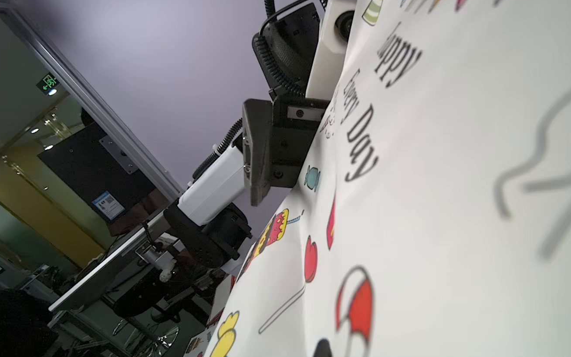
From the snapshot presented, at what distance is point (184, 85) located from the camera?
2.472 feet

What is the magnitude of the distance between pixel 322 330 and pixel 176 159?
0.796 meters

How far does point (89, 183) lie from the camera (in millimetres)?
885

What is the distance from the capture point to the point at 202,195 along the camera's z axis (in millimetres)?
404

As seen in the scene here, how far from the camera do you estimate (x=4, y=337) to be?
6.897 feet

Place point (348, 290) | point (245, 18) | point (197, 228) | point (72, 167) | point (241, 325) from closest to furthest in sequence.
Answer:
point (348, 290) → point (241, 325) → point (197, 228) → point (245, 18) → point (72, 167)

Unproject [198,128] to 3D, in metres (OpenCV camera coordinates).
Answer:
(-0.210, -0.116, 0.789)

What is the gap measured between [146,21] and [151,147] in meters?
0.272

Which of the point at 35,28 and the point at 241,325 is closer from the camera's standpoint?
the point at 241,325

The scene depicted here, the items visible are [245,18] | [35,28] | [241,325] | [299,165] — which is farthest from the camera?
[35,28]

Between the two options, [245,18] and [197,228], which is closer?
[197,228]

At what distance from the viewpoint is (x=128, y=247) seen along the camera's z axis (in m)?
0.889

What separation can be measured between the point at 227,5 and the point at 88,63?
0.345 m

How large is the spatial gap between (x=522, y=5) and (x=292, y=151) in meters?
0.177

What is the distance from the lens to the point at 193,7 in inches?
27.20

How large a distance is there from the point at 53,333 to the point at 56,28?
2379 mm

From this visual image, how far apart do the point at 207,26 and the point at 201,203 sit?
0.455m

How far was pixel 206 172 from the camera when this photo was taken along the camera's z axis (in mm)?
394

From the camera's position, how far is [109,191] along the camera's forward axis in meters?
0.910

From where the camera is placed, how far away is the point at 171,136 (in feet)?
2.637

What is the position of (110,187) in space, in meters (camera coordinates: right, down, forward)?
(-0.480, 0.027, 0.909)

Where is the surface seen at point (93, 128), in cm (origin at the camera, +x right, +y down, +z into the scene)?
(-50.4, -12.3, 88.4)

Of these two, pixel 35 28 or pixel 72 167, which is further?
pixel 72 167
